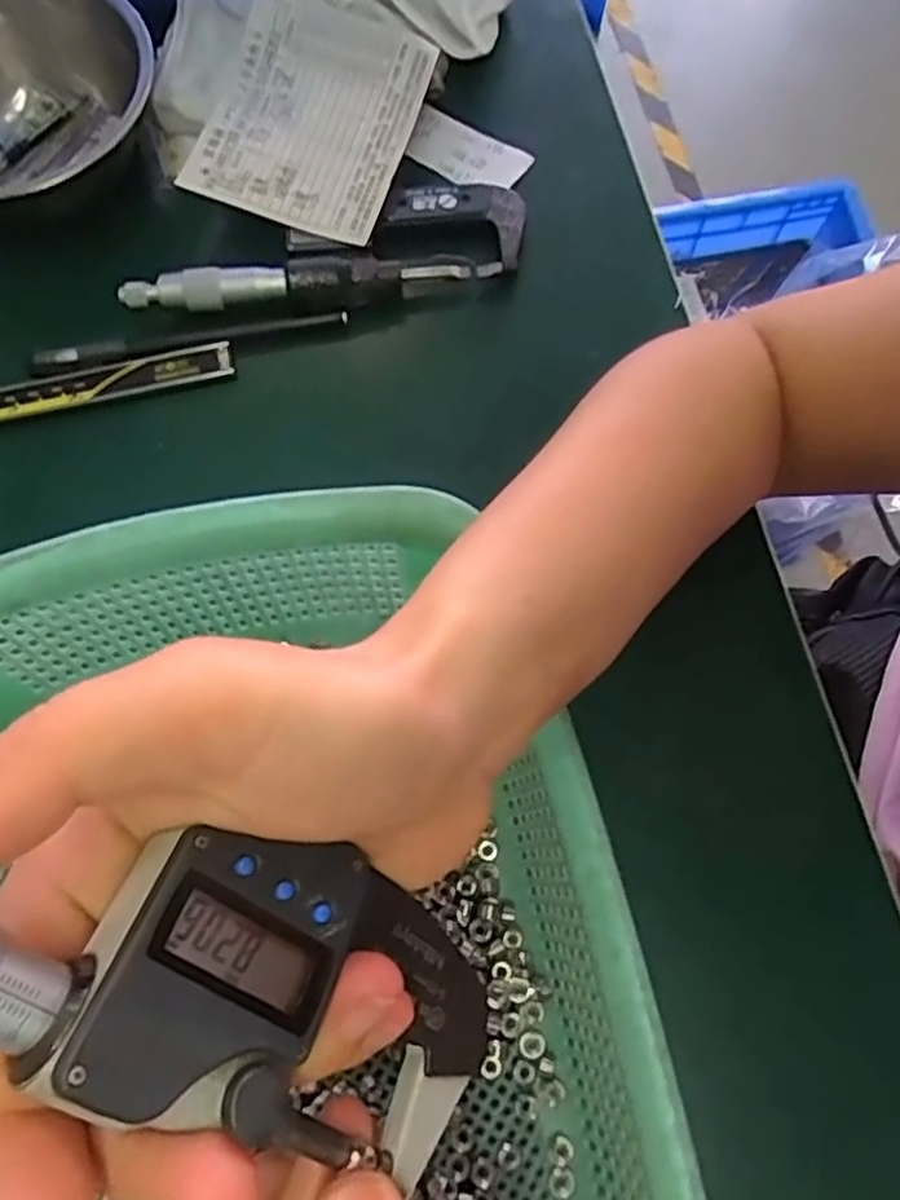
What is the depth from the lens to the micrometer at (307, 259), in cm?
35.5
